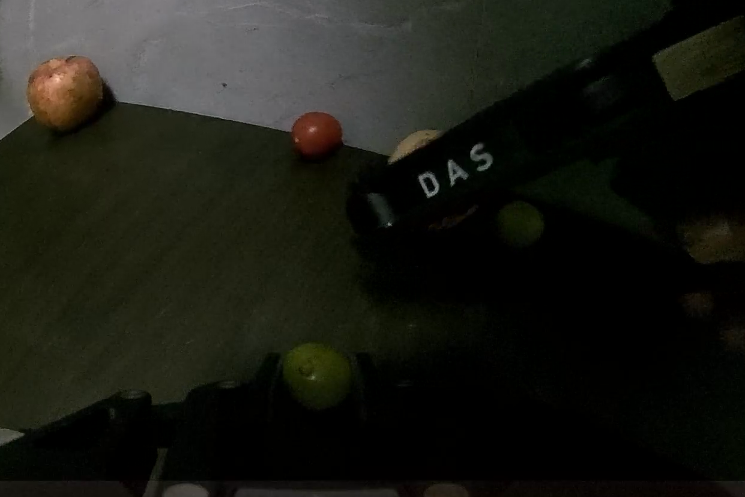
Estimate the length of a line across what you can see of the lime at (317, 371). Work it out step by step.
True size ≈ 2.3 cm
Edges: (309, 342), (328, 409)
Apparent size = √((328 − 309)² + (409 − 342)²) = 70 px
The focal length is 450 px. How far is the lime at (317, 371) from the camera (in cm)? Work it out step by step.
Distance = focal length × true size ÷ apparent size = 450 × 2.3 ÷ 70 = 14.8 cm
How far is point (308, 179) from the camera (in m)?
0.258
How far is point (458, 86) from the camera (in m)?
0.227
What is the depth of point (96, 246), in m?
0.220
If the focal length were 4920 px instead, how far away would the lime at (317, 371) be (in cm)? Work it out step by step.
Distance = focal length × true size ÷ apparent size = 4920 × 2.3 ÷ 70 = 161.7 cm
